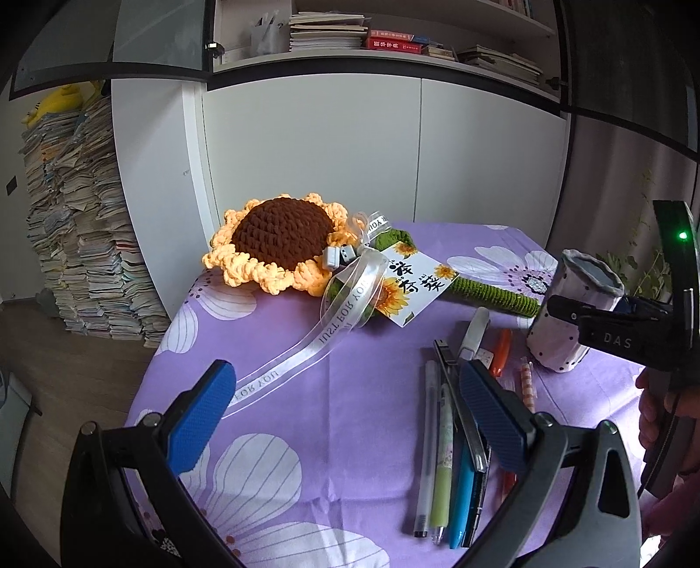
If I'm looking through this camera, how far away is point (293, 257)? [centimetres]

~28.9 centimetres

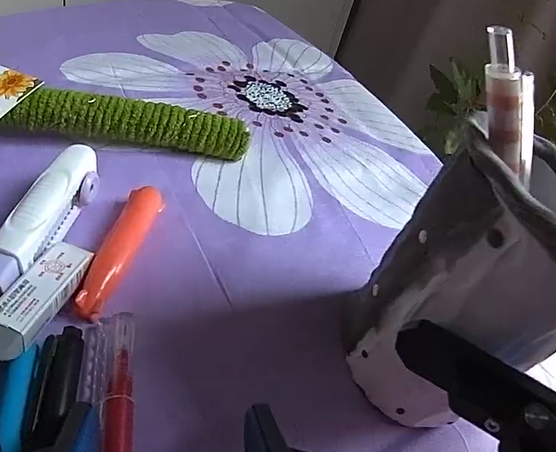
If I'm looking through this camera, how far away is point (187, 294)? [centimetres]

~15.8 centimetres

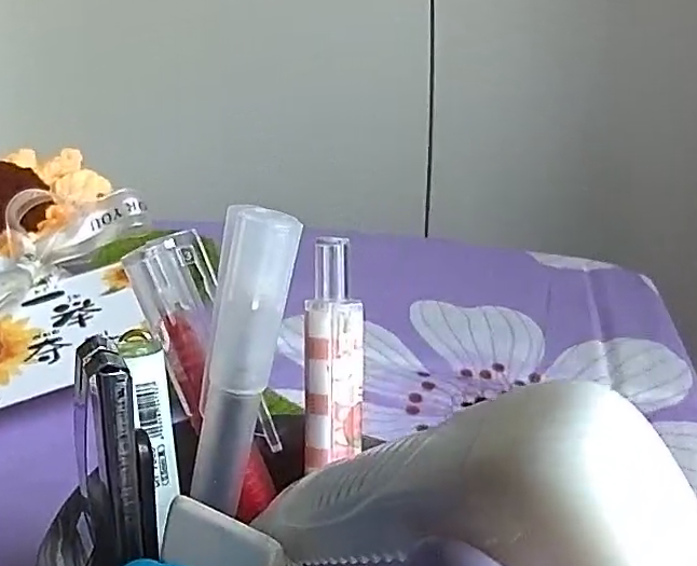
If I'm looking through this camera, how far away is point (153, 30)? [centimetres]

~63.0 centimetres

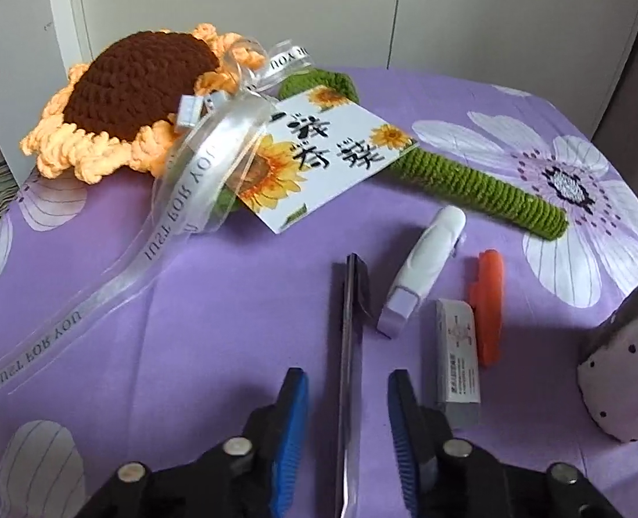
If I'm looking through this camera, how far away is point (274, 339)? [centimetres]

~15.0 centimetres

